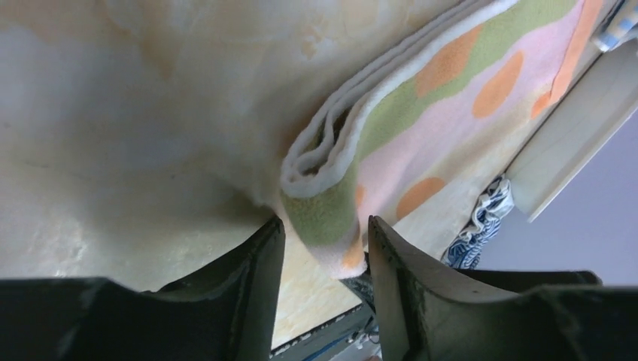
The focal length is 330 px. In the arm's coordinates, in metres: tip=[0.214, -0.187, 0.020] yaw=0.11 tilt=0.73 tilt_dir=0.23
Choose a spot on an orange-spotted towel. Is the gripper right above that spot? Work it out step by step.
Orange-spotted towel: at (444, 101)
Where the gripper would land: (304, 204)
Offset right in the image ≈ 0.082 m
Offset up in the image ≈ 0.030 m
Image right, in the arm's axes = (cos(yaw), sin(yaw)) = (cos(0.11), sin(0.11)) = (0.994, 0.110)
Image up, in the arm's axes = (-sin(yaw), cos(yaw)) = (-0.110, 0.994)
Move = offset right * image right + offset up * image up = 0.082 * (0.994, 0.110) + 0.030 * (-0.110, 0.994) = (0.078, 0.039) m
Target = tip + move = (0.214, -0.187) + (0.078, 0.039) = (0.292, -0.148) m
Length of the move = sqrt(0.078^2 + 0.039^2) = 0.087 m
Lined up (within 0.02 m)? 0.087 >= 0.02, so no
